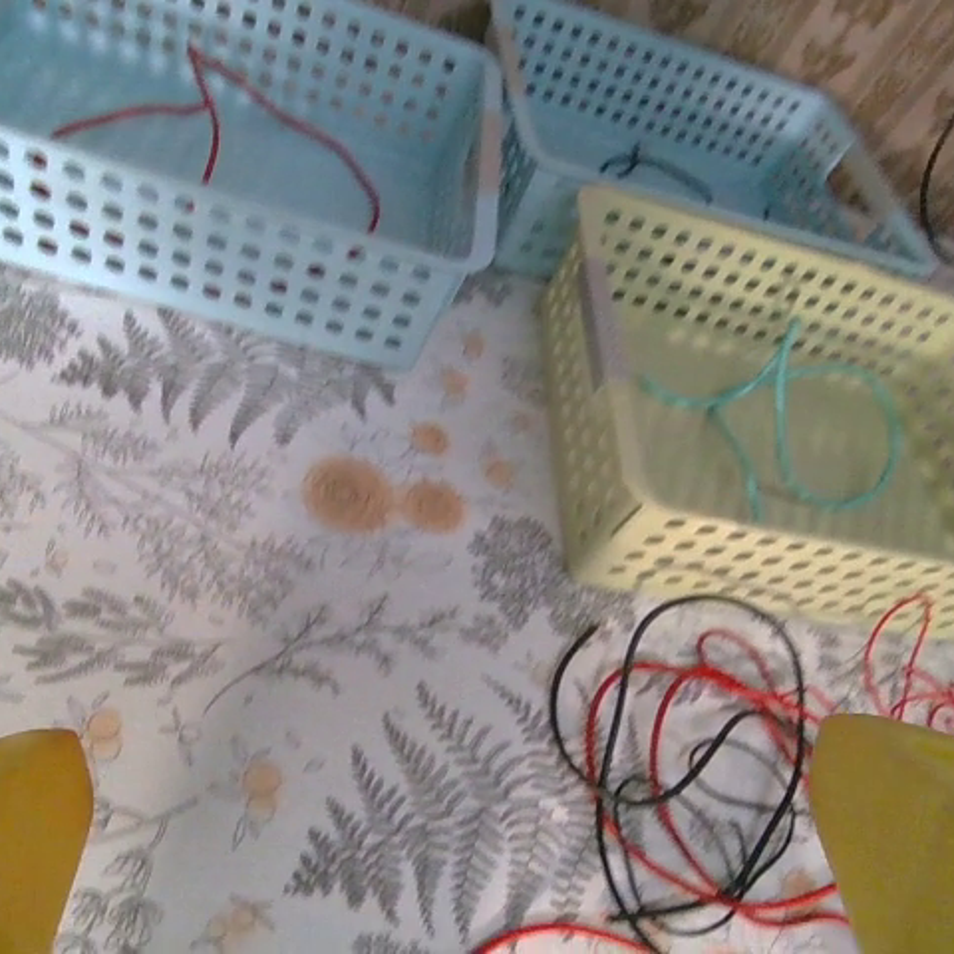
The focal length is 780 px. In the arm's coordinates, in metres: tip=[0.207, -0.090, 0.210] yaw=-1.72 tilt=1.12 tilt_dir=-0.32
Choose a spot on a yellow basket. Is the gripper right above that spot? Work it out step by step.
Yellow basket: pixel (662, 293)
Spot straight below the gripper: (241, 940)
Gap right in the image ≈ 0.199 m
Gap up in the image ≈ 0.337 m
Image right, in the arm's axes = (cos(yaw), sin(yaw)) = (cos(-1.72), sin(-1.72)) = (-0.149, -0.989)
Image up, in the arm's axes = (-sin(yaw), cos(yaw)) = (0.989, -0.149)
Move = gap right × image right + gap up × image up = 0.199 × (-0.149, -0.989) + 0.337 × (0.989, -0.149) = (0.304, -0.247) m
New position = tip + move = (0.207, -0.090) + (0.304, -0.247) = (0.511, -0.337) m
Length of the move = √(0.304² + (-0.247)²) = 0.392 m
Lined up (within 0.02 m)? 0.392 ≥ 0.02, so no
